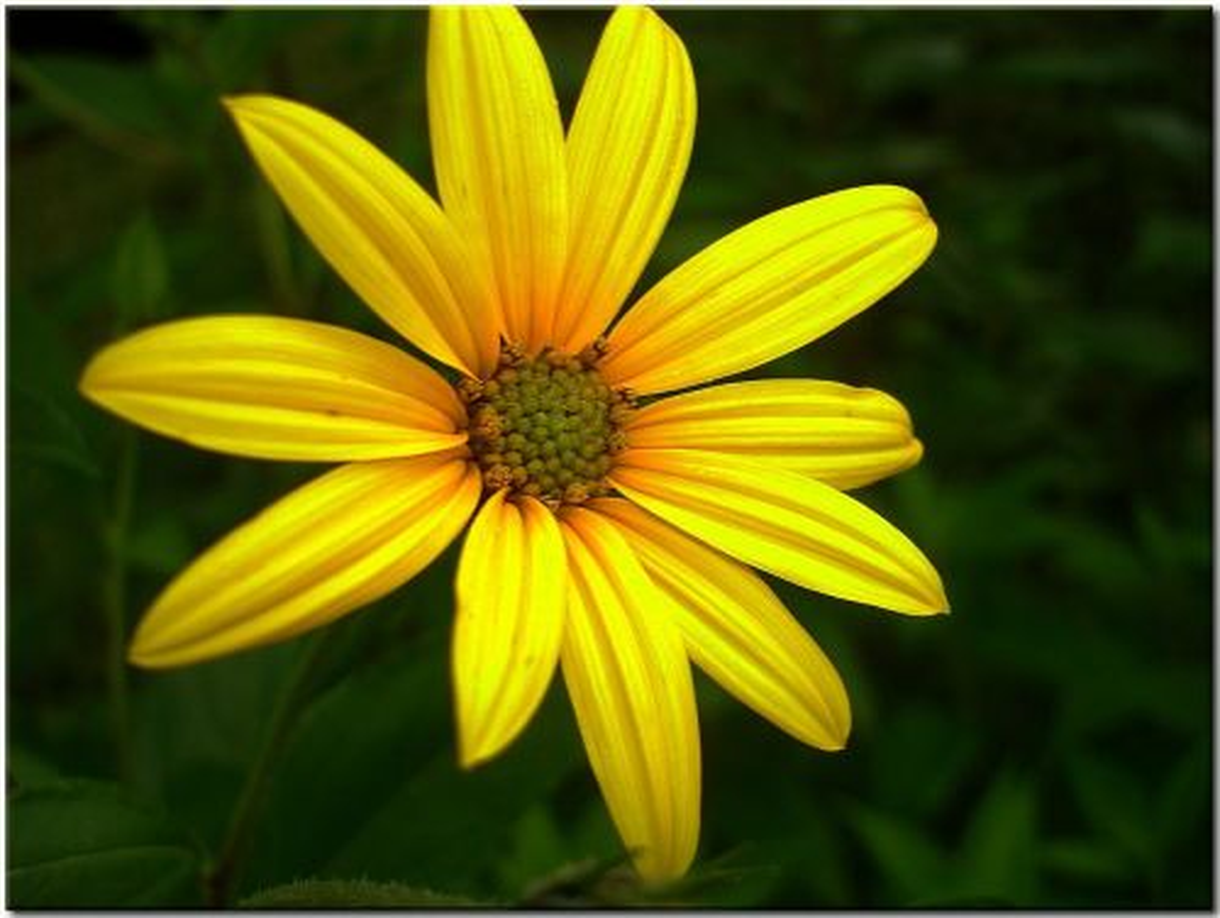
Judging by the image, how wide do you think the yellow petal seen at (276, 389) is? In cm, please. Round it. Approx. 1 cm.
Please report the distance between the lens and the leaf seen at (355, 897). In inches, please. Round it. Approx. 7 in.
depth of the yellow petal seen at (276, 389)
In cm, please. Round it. Approx. 18 cm.
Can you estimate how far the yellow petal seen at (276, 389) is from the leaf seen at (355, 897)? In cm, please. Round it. Approx. 4 cm.
